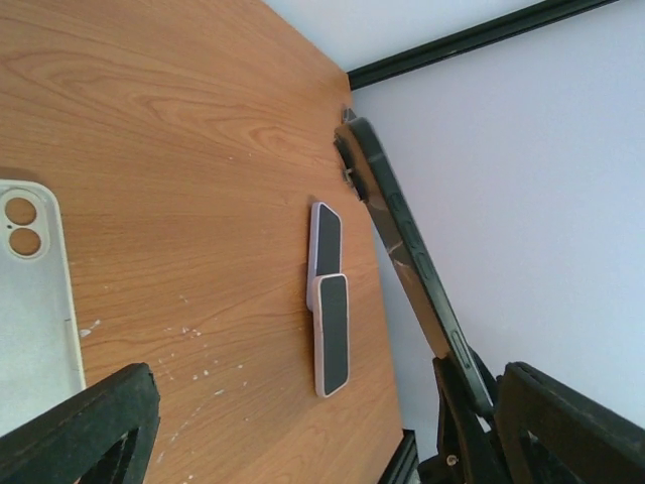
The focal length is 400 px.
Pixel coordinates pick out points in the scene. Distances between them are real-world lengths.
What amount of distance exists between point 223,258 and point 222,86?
182mm

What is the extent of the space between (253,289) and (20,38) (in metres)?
0.268

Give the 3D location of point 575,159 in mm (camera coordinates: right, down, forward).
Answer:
(425, -138, 647)

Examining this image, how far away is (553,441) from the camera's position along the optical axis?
0.072 metres

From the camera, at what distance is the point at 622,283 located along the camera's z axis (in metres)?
0.627

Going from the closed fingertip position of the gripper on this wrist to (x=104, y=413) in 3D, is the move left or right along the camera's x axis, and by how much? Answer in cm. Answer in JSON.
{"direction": "left", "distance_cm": 4.2}

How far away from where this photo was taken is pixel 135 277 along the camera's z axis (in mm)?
286

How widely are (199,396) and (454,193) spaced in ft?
1.913

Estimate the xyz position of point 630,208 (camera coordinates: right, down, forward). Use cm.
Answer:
(49.3, -5.5, 61.8)

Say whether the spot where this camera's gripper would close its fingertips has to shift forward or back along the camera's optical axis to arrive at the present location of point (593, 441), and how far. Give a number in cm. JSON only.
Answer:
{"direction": "back", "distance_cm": 3.4}

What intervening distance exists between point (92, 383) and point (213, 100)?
27.6 cm

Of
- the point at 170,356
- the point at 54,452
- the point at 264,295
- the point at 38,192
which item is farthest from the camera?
the point at 264,295

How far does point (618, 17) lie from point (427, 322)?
0.712m

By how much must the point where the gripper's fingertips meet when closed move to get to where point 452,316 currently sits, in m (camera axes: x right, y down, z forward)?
(0.054, -0.004, 0.069)

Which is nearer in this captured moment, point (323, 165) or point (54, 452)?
point (54, 452)

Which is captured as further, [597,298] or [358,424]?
[597,298]

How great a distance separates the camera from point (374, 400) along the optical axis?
647 mm

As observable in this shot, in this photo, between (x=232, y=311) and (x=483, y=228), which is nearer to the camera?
(x=232, y=311)

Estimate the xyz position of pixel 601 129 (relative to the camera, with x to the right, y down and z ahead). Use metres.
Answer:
(0.455, -0.183, 0.629)

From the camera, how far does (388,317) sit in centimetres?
79.9

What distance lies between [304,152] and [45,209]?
36.4 centimetres

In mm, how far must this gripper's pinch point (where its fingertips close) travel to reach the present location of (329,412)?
453

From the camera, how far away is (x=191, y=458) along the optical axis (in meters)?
0.307

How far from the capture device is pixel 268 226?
44.7 centimetres

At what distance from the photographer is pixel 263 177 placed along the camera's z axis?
452 mm

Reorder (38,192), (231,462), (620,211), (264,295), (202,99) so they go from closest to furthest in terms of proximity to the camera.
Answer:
1. (38,192)
2. (231,462)
3. (202,99)
4. (264,295)
5. (620,211)

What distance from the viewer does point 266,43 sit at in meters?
0.500
